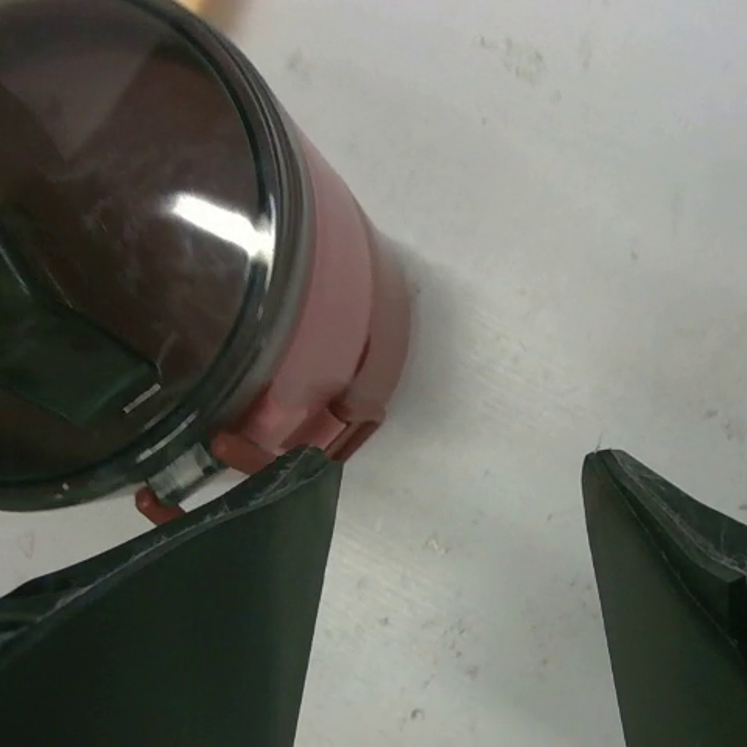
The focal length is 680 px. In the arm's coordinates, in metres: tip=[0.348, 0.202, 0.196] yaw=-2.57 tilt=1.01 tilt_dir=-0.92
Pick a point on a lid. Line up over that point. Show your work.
Lid: at (55, 245)
Spot straight below the gripper: (507, 458)
Gap right in the image ≈ -0.098 m
Gap up in the image ≈ 0.050 m
Image right, in the arm's axes = (cos(yaw), sin(yaw)) = (cos(-2.57), sin(-2.57)) = (-0.841, -0.541)
Image up, in the arm's axes = (-sin(yaw), cos(yaw)) = (0.541, -0.841)
Move = gap right * image right + gap up * image up = -0.098 * (-0.841, -0.541) + 0.050 * (0.541, -0.841) = (0.109, 0.011) m
Target = tip + move = (0.348, 0.202) + (0.109, 0.011) = (0.457, 0.213) m
Length of the move = sqrt(0.109^2 + 0.011^2) = 0.110 m
Lined up to begin with (within 0.02 m)? 0.110 >= 0.02, so no
